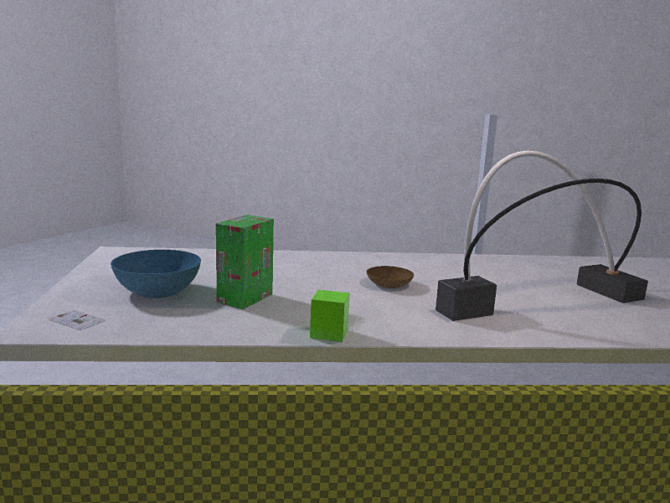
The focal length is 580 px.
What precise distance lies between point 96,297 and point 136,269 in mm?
106

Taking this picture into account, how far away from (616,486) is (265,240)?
2.388ft

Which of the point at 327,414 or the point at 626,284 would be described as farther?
the point at 626,284

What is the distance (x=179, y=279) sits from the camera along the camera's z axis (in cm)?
112.1

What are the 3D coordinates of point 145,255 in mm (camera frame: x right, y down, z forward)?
(-404, 8, 1238)

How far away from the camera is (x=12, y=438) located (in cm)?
56.7

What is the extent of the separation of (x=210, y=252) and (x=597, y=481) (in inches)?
41.93

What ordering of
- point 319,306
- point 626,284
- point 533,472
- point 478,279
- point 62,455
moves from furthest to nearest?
1. point 626,284
2. point 478,279
3. point 319,306
4. point 533,472
5. point 62,455

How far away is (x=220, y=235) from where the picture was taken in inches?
43.27

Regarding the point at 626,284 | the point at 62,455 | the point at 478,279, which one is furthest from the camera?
the point at 626,284

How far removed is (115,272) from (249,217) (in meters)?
0.276

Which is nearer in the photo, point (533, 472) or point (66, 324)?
point (533, 472)

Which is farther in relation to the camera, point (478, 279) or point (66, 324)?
point (478, 279)

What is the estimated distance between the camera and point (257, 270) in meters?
1.134

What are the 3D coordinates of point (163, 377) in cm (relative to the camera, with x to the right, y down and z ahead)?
(-71.5, 52.6, 242.7)

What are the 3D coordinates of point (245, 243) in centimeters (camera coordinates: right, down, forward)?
(-16.6, -1.5, 108.4)

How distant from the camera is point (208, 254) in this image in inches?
57.57

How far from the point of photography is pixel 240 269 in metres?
1.094

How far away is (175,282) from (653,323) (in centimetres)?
93.3

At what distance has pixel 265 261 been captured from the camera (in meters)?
1.153

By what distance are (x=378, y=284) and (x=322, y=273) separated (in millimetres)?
154

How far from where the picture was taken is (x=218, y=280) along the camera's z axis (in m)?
1.126

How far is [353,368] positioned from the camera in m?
2.581
